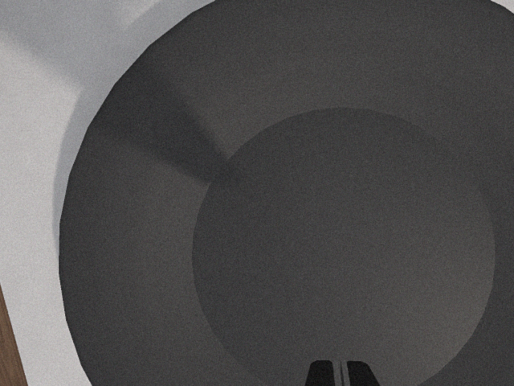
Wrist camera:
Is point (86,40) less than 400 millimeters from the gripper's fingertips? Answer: Yes
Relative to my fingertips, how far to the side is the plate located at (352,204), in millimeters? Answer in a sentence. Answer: The off-center distance of the plate located at (352,204) from the gripper centerline is 12 millimeters right.
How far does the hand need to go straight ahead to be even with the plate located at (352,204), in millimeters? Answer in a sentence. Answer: Depth-wise, along the approach, the plate located at (352,204) lies in front of the fingers by 78 millimeters.
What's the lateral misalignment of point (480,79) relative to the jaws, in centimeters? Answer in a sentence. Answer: The horizontal offset in the image from the tool tip to point (480,79) is 6.7 centimeters right.
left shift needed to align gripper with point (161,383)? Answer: Yes
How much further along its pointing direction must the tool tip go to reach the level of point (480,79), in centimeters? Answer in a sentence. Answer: The forward offset of point (480,79) from the gripper's fingertips along the tool axis is 6.8 centimeters.
